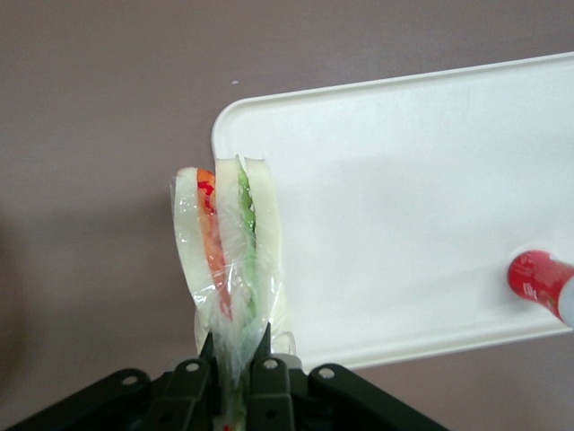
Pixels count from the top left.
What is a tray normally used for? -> A tray is normally used for holding or carrying food and other items.
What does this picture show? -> A black gripper holds a sandwich in clear plastic wrap beside a white tray with a red and white object on it, all on a brownish-grey surface.
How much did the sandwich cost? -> The photo can't tell me that.
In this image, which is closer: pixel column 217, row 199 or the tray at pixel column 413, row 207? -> Pixel column 217, row 199 is nearer.
